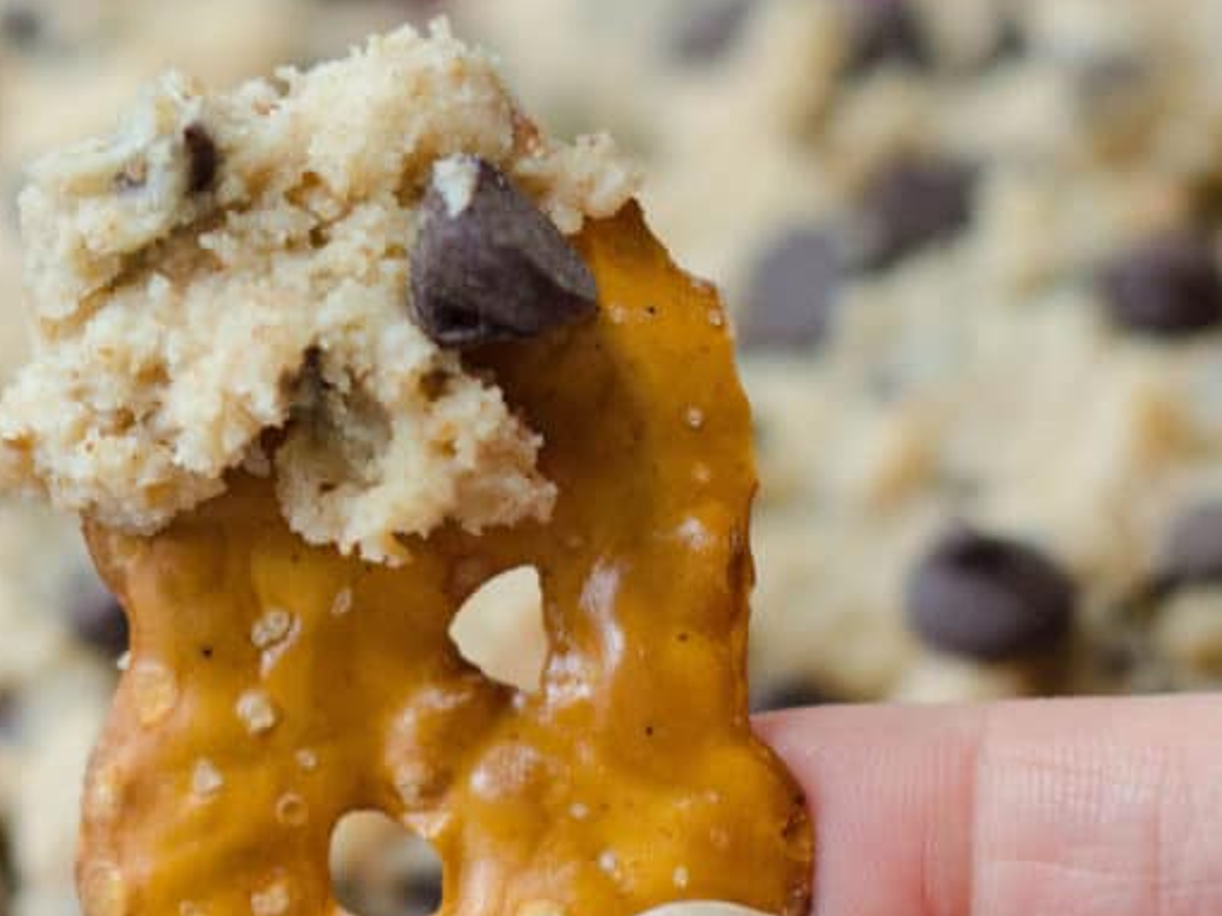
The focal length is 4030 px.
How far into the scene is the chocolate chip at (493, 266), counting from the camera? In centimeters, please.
About 20.7 cm.
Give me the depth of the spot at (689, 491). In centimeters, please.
About 22.1 cm.
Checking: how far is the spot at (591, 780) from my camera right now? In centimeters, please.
About 22.5 cm.
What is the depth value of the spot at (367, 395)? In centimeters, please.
About 21.6 cm.
